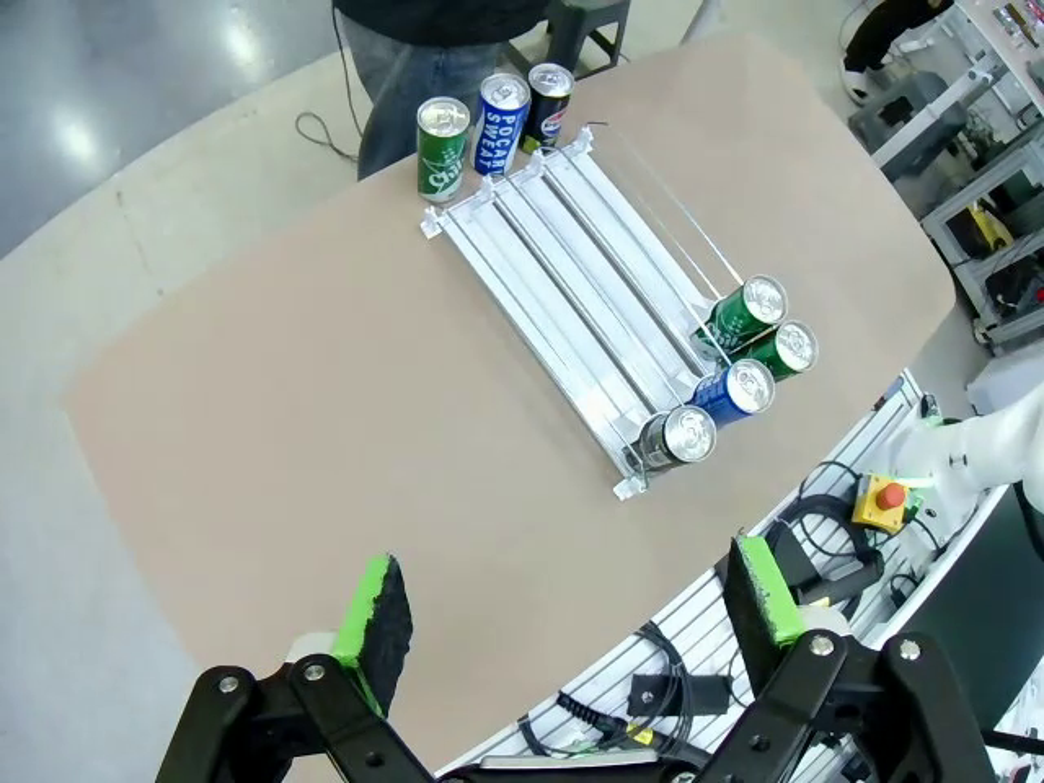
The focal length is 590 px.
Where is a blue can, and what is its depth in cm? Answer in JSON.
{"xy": [741, 390], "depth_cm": 52.1}
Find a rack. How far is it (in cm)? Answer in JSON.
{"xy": [604, 302], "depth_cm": 66.4}
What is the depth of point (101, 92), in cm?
153.4
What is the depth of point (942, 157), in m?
2.179
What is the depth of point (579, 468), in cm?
62.7
